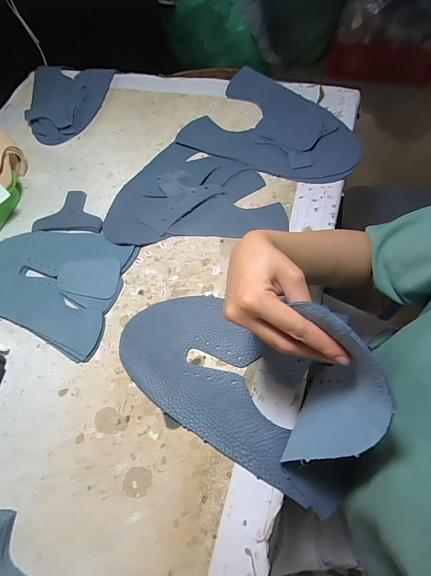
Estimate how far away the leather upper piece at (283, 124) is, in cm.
50.9
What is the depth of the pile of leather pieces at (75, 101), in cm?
63.2
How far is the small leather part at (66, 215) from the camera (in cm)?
50.7
